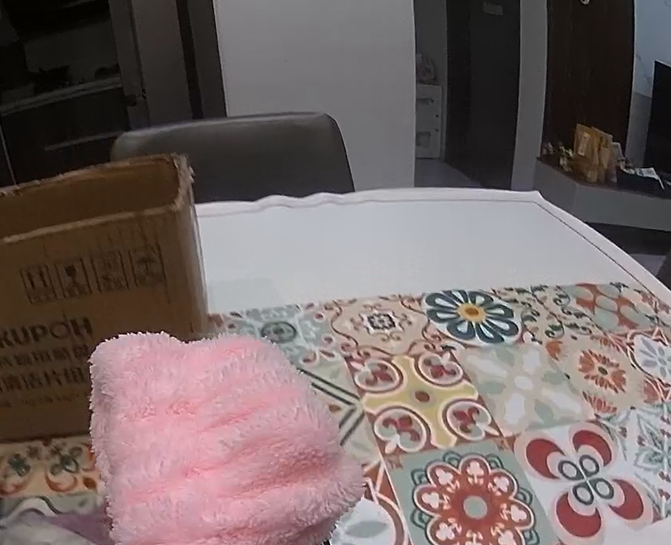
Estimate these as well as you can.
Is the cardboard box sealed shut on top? No, the top of the cardboard box is open.
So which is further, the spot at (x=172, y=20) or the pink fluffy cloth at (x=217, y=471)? the spot at (x=172, y=20)
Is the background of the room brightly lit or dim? Dim
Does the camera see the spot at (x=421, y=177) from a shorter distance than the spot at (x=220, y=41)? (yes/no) no
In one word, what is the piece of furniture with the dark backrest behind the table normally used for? Sitting
